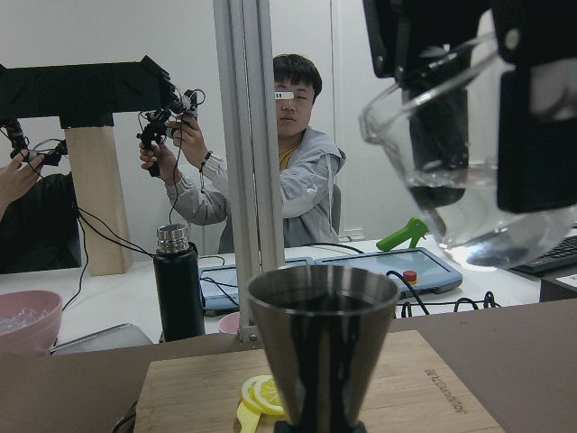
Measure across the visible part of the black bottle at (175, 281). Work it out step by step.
True size ≈ 6.6 cm
Edges: (157, 284), (198, 279)
Size in pixels = √((198 − 157)² + (284 − 279)²) = 41 px
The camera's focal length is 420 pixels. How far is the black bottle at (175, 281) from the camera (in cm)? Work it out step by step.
Distance from the camera = focal length × true size ÷ size in pixels = 420 × 6.6 ÷ 41 = 67.6 cm
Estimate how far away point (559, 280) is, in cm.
77.7
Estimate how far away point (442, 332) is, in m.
0.552
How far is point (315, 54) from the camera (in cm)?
235.6
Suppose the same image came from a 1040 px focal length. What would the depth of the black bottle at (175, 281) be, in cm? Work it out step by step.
Distance from the camera = focal length × true size ÷ size in pixels = 1040 × 6.6 ÷ 41 = 167.4 cm
